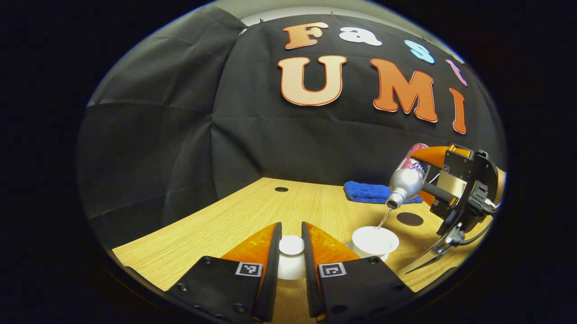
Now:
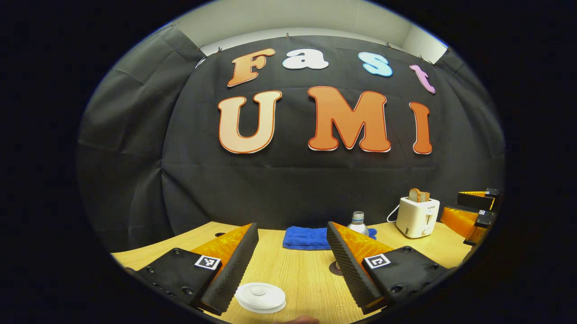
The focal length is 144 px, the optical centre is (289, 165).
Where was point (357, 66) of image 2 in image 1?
[406, 50]
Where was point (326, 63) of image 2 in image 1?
[379, 42]
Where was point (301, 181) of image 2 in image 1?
[365, 137]
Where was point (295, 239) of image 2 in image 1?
[359, 191]
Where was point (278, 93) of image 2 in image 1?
[343, 58]
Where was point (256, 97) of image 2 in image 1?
[320, 59]
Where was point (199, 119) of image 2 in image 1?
[256, 73]
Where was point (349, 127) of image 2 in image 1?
[406, 96]
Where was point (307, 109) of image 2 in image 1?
[370, 75]
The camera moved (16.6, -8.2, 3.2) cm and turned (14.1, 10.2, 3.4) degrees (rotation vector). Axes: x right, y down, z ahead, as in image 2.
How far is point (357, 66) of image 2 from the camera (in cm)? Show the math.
Match in image 1: (406, 50)
Lens distortion: too large to triangulate
Depth ≈ 51.8 cm
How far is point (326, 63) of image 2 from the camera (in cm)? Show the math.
Match in image 1: (379, 42)
Lens distortion: too large to triangulate
Depth ≈ 54.2 cm
